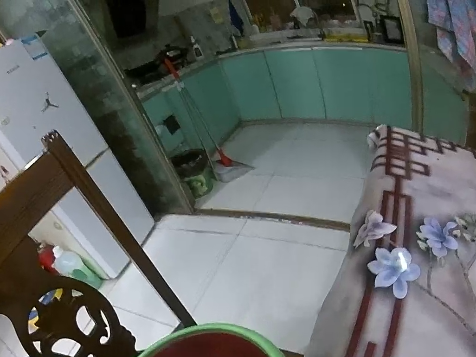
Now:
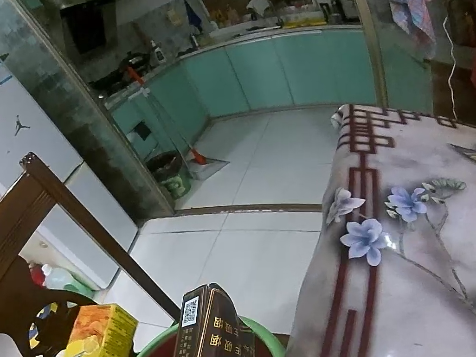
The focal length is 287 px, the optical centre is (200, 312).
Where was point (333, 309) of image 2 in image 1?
[353, 337]
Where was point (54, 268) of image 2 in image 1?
[65, 251]
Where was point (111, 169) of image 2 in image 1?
[134, 159]
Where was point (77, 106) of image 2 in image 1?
[109, 91]
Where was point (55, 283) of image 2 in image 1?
[65, 266]
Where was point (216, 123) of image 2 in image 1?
[246, 127]
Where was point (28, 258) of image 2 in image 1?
[40, 238]
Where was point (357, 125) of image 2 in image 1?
[394, 148]
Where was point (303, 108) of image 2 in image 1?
[335, 123]
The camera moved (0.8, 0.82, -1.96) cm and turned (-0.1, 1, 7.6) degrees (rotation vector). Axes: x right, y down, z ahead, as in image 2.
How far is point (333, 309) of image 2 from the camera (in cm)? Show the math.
Match in image 1: (353, 337)
Lens distortion: too large to triangulate
Depth ≈ 24.8 cm
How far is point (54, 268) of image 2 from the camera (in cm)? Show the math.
Match in image 1: (65, 251)
Lens distortion: too large to triangulate
Depth ≈ 149.0 cm
